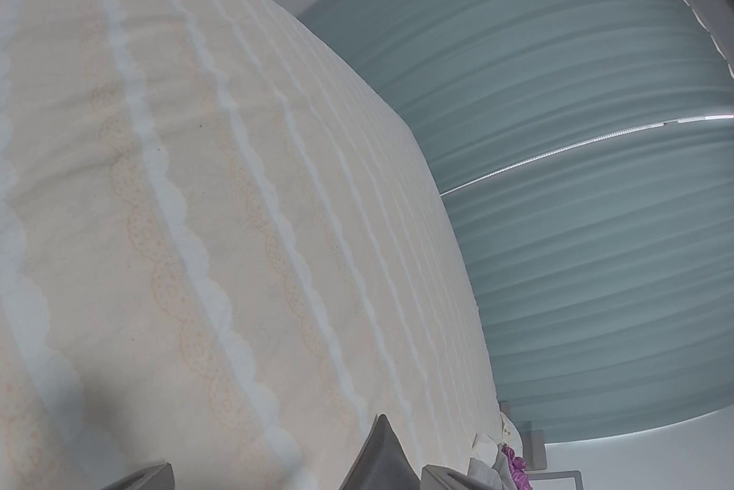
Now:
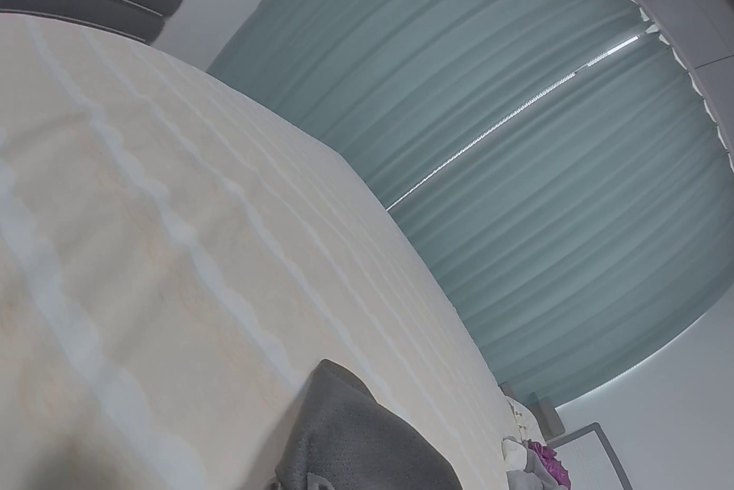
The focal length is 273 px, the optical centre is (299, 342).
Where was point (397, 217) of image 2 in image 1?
[449, 205]
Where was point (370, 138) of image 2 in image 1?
[445, 122]
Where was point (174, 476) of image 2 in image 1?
[166, 206]
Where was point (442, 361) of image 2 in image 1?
[437, 322]
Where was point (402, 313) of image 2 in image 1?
[408, 259]
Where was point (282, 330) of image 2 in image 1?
[280, 188]
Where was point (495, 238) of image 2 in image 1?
[538, 255]
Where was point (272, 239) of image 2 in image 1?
[299, 139]
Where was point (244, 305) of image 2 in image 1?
[257, 159]
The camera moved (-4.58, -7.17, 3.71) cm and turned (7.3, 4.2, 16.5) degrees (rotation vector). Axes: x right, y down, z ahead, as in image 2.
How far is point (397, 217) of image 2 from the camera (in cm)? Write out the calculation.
In image 1: (449, 205)
Lens distortion: too large to triangulate
Depth by eye ≈ 138.2 cm
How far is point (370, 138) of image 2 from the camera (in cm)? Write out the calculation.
In image 1: (445, 122)
Lens distortion: too large to triangulate
Depth by eye ≈ 125.4 cm
